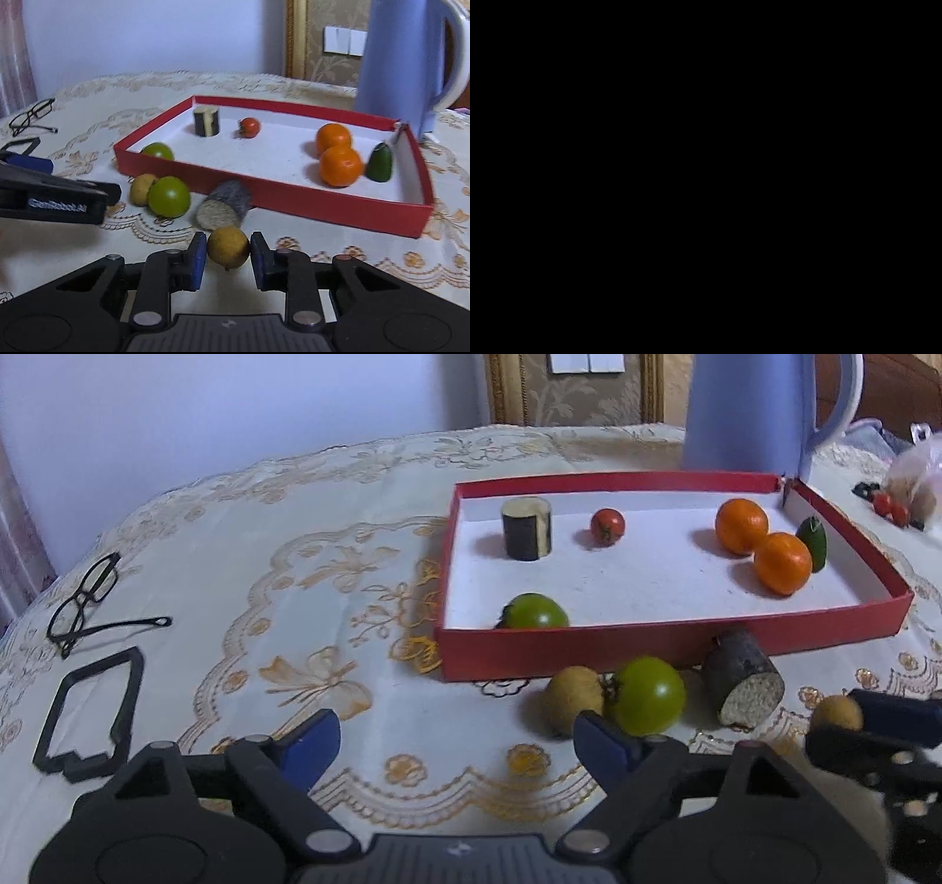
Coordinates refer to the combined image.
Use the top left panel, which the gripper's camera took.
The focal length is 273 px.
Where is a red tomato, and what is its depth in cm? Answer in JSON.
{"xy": [249, 127], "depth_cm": 33.6}
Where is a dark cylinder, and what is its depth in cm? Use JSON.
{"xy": [206, 120], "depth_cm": 34.4}
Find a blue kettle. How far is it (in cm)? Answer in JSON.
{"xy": [409, 58], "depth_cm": 29.0}
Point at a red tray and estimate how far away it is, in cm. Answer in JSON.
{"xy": [303, 202], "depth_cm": 21.1}
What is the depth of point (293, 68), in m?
0.844
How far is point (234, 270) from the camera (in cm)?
18.2
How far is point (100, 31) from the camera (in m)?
0.953
